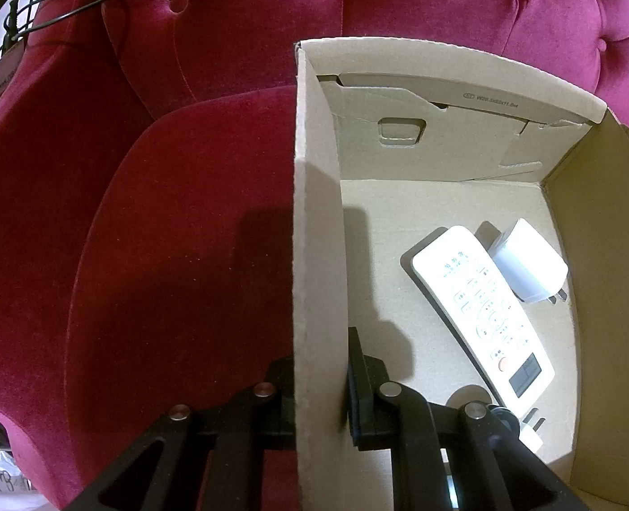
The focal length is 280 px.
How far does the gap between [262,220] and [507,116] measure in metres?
0.191

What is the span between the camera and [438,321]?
0.164 metres

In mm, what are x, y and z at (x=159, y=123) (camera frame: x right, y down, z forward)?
(-203, -173, 289)

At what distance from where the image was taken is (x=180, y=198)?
0.226m

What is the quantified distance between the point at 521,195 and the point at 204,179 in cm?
28.5

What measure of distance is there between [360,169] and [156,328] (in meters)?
0.194

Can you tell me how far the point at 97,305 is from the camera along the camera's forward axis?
194 millimetres

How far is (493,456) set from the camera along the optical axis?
4.4 cm

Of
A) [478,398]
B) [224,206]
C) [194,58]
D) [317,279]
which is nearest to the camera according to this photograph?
[317,279]

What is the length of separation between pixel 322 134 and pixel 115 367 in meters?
0.229

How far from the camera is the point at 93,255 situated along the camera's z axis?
0.216 meters

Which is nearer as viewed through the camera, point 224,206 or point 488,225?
point 488,225

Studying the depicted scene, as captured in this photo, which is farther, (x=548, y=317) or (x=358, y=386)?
(x=548, y=317)

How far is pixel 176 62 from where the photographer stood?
24.3cm

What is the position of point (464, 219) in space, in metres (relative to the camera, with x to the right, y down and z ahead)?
(0.113, -0.028, 0.187)

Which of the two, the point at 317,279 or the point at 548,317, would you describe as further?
the point at 548,317

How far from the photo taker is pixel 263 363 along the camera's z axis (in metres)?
0.166

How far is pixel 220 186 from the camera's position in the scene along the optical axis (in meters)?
0.225

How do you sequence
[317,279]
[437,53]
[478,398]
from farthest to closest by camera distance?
[478,398]
[437,53]
[317,279]

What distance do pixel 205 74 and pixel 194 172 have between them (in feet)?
0.483

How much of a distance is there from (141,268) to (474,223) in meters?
0.273

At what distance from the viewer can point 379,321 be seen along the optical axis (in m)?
0.169

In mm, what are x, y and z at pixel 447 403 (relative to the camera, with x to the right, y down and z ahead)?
(85, 95, 145)
